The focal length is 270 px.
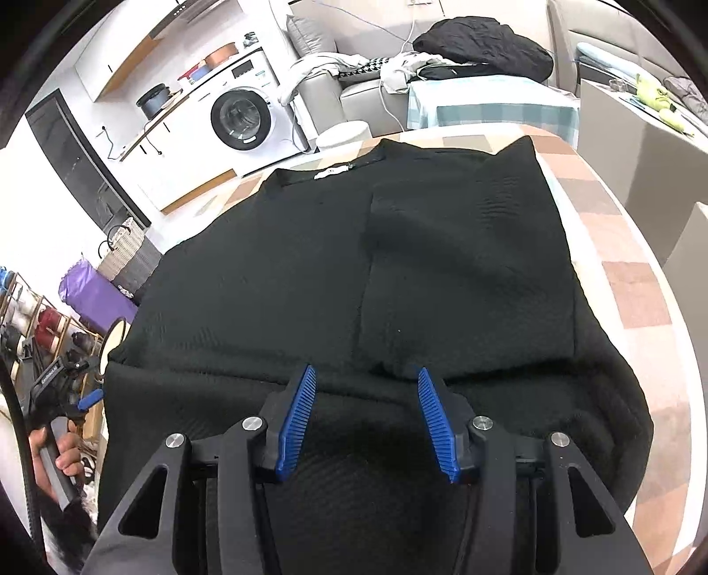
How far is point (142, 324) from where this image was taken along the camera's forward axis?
0.301m

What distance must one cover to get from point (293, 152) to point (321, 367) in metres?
2.085

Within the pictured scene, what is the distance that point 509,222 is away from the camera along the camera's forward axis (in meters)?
0.199

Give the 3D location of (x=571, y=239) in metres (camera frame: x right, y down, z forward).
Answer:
(0.196, -0.061, 0.195)

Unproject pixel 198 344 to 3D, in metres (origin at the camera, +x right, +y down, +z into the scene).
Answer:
(-0.167, 0.040, 0.235)

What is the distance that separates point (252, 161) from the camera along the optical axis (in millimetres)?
1870

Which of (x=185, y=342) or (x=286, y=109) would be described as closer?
(x=185, y=342)

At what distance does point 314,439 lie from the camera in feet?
0.474

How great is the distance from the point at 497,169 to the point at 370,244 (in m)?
0.157

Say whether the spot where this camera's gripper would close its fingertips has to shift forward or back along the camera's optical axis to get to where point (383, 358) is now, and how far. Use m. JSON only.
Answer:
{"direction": "forward", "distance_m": 0.037}

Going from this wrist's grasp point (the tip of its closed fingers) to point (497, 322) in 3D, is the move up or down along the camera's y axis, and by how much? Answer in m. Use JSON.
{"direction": "up", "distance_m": 0.025}

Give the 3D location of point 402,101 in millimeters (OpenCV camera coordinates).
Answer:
(214, -1130, 1192)

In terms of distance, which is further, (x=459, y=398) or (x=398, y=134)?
(x=398, y=134)

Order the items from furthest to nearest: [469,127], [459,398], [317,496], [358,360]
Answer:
[469,127] > [358,360] > [317,496] > [459,398]

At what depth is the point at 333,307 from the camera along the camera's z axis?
219 mm

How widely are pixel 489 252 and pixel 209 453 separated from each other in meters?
0.212

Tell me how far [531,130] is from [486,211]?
0.961 feet

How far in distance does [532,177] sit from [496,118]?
786mm

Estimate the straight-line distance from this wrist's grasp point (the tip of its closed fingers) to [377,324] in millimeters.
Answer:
59

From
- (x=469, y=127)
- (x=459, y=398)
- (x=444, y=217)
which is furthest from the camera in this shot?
(x=469, y=127)

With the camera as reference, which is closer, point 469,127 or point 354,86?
point 469,127

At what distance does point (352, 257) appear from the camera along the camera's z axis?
0.248 m

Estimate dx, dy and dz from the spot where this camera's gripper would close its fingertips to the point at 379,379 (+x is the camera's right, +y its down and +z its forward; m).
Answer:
(0.008, 0.009, 0.033)

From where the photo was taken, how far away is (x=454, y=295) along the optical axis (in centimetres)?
18.4

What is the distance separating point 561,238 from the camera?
0.170 m

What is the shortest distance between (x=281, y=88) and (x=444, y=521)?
1890 mm

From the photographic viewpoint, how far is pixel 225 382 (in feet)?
0.599
